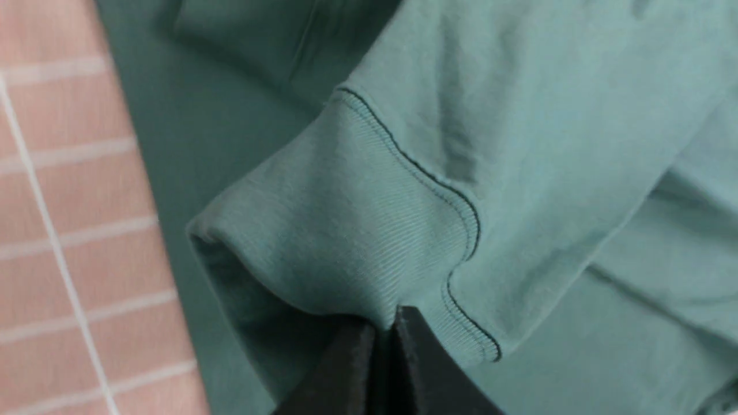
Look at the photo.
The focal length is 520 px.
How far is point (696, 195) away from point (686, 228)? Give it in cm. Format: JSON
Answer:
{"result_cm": 2.4}
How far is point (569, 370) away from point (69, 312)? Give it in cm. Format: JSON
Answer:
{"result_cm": 27.8}
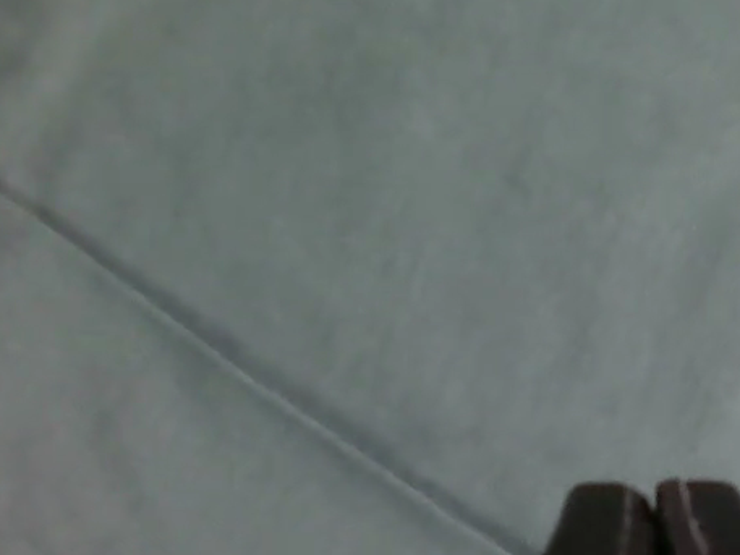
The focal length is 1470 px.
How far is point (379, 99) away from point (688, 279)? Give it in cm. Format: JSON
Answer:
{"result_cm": 6.8}
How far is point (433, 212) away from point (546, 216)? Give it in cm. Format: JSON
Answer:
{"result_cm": 2.2}
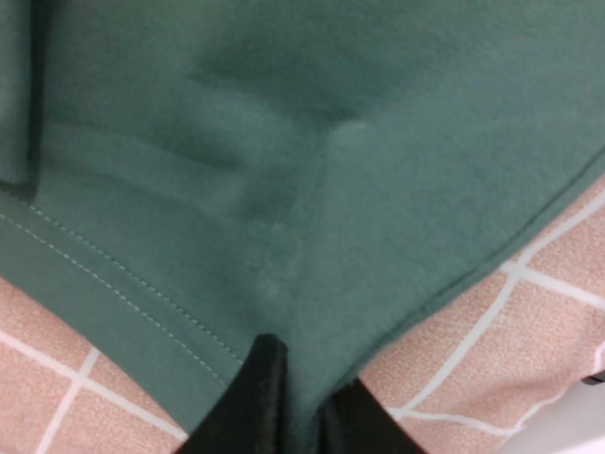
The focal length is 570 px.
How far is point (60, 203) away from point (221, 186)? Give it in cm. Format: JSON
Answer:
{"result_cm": 4.3}
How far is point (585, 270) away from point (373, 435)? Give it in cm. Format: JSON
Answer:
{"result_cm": 7.4}
